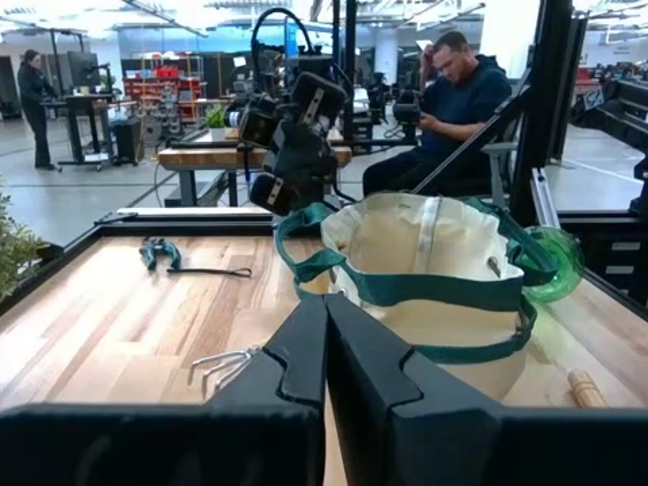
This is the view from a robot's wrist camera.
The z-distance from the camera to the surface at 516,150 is 768 millimetres.
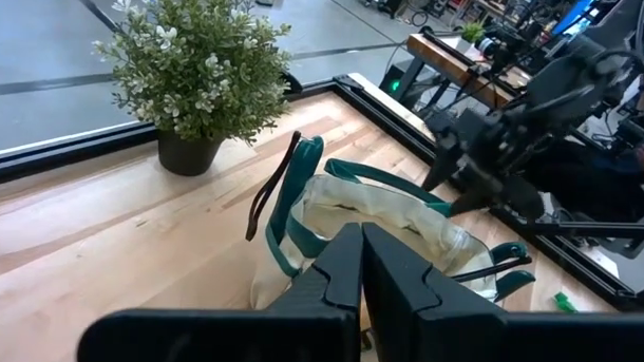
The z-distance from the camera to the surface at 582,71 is 344 millimetres.
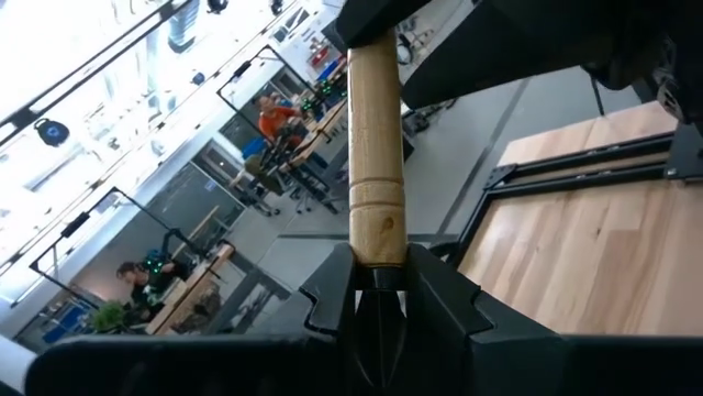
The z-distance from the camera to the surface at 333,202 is 3704 millimetres.
